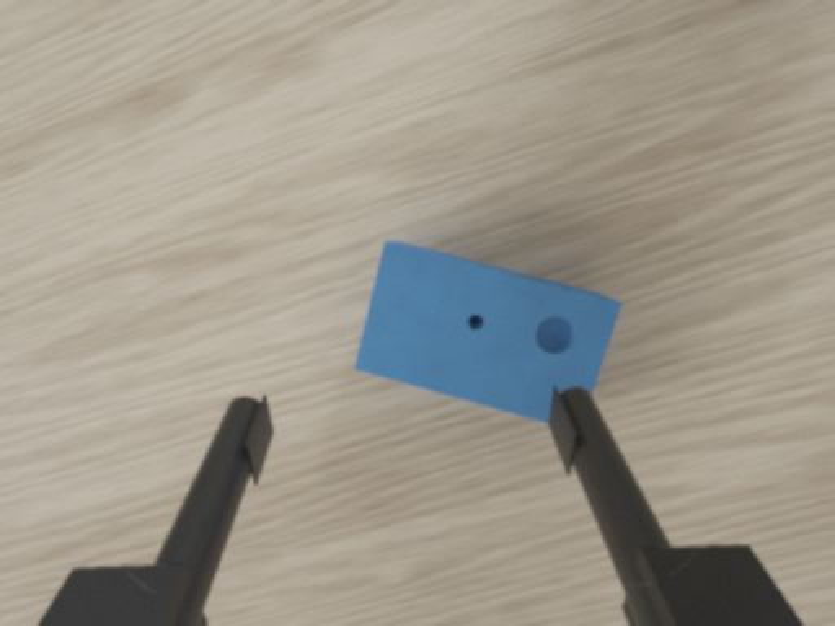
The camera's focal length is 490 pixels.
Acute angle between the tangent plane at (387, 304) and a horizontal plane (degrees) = 0
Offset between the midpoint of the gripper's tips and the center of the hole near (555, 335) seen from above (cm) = 5
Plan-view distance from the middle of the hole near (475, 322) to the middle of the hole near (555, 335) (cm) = 3
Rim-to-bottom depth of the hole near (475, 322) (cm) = 1
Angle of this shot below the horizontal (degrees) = 79
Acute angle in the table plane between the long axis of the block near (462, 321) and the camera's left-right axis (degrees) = 14
